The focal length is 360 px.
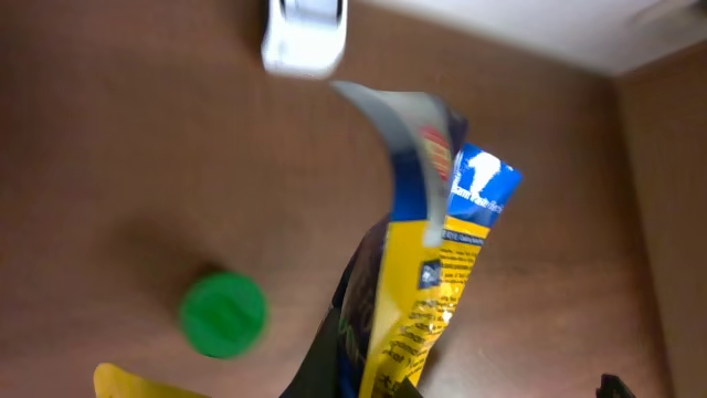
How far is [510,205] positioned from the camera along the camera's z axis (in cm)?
60.0

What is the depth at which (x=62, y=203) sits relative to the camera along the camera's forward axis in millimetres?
315

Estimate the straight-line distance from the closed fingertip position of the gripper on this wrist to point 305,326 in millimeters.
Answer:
327

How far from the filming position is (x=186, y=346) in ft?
1.118

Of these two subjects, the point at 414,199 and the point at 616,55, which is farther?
the point at 616,55

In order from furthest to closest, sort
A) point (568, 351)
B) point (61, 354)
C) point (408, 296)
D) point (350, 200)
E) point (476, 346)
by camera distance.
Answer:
point (568, 351) > point (476, 346) > point (350, 200) > point (61, 354) > point (408, 296)

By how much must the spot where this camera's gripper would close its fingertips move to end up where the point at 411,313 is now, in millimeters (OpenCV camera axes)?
(12, -12, -26)

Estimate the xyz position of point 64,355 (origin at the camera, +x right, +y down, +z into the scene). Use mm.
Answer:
(-243, 131, 298)

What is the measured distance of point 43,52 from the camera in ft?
1.074

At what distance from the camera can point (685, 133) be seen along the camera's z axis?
0.738 metres

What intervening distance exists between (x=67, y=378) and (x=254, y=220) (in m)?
0.205

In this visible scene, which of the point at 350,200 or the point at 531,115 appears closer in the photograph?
the point at 350,200

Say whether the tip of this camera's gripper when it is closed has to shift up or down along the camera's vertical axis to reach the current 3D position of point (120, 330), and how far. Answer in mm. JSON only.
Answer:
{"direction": "down", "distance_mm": 83}

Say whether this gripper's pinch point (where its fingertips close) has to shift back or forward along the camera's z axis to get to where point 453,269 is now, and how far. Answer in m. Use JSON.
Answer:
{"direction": "back", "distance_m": 0.017}

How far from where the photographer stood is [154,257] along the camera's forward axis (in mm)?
342

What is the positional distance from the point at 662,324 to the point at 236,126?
94.2 cm

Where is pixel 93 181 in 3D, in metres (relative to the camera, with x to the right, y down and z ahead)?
(-0.241, -0.017, 0.328)

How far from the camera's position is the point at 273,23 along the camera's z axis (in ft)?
1.230

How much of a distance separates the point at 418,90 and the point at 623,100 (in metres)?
0.629

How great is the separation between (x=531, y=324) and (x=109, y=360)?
568 millimetres

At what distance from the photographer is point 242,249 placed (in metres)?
0.382

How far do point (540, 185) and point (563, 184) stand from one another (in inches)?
2.88

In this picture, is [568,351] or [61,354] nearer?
[61,354]

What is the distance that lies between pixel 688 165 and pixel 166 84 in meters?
0.960

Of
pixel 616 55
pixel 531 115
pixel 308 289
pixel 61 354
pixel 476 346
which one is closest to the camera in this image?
pixel 61 354

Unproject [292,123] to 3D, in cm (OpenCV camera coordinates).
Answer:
(-7.6, -9.3, 43.6)

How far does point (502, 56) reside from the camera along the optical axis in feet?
2.173
